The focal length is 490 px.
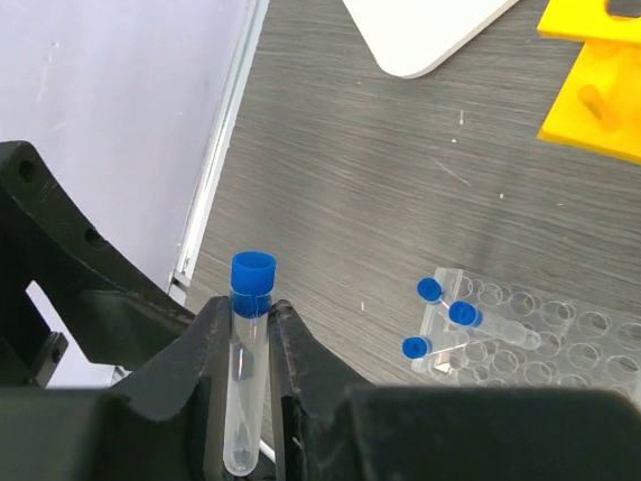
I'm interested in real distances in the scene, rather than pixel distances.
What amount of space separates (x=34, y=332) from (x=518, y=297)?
0.295 meters

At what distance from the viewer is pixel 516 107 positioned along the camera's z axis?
13.98 inches

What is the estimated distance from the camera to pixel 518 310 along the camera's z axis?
13.49 inches

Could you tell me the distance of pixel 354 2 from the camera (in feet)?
1.394

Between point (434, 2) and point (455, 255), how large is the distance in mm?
195

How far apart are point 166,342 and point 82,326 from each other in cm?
3.6

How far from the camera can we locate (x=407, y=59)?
39.2 cm

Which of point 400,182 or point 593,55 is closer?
point 593,55

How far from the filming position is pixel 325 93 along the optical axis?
45.3 cm

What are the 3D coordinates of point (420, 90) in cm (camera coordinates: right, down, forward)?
(7.7, -11.8, 39.8)

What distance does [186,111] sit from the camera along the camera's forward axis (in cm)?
55.8

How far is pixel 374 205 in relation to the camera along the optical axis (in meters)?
0.416

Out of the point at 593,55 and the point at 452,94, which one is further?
the point at 452,94

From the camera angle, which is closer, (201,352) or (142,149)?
(201,352)

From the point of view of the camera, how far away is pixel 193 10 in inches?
20.45

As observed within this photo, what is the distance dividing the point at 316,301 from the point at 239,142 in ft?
0.640

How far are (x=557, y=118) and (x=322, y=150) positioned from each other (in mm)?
193

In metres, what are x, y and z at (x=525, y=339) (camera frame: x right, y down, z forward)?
(0.134, 0.066, 0.338)

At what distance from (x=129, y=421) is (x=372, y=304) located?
378mm

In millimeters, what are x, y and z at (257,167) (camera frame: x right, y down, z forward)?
(-67, -75, 500)

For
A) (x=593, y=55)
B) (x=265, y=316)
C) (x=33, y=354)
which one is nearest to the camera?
(x=265, y=316)

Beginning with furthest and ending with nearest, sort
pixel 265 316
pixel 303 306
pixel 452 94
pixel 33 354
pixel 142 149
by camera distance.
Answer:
1. pixel 142 149
2. pixel 303 306
3. pixel 452 94
4. pixel 33 354
5. pixel 265 316

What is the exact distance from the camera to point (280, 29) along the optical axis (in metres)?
0.492
